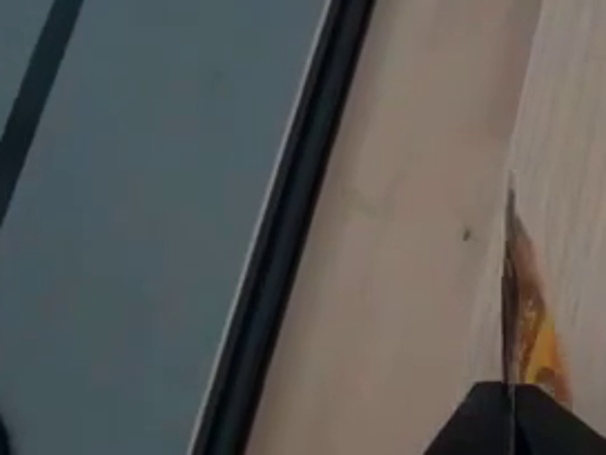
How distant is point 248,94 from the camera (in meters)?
1.486

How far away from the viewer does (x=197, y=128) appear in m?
1.501

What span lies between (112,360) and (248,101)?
0.549 meters

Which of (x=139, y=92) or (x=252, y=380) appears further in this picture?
(x=139, y=92)

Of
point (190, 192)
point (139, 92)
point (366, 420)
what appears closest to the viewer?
point (366, 420)

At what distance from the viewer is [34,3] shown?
1783mm

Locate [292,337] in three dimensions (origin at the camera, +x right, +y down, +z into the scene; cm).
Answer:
(-0.4, 6.0, 40.0)

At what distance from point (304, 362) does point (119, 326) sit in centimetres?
106.9

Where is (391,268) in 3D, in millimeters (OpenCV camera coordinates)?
(49, 22, 394)

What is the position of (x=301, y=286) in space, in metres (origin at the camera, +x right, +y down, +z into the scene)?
(0.001, 0.033, 0.409)

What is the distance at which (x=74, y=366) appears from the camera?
1.407m

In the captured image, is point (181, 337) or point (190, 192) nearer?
point (181, 337)

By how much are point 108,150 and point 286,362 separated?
123.8 centimetres

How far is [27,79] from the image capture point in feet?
5.580

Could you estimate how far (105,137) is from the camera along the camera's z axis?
1571mm

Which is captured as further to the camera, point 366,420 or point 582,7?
point 366,420

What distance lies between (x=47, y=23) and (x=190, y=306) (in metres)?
0.772

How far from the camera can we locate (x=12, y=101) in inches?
66.98

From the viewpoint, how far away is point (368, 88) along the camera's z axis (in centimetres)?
43.7

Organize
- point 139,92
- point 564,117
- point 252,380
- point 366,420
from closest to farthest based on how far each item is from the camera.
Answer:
point 564,117 → point 366,420 → point 252,380 → point 139,92

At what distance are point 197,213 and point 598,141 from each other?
1.237 meters

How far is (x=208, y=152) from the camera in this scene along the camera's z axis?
1470 millimetres

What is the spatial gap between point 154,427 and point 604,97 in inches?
46.95
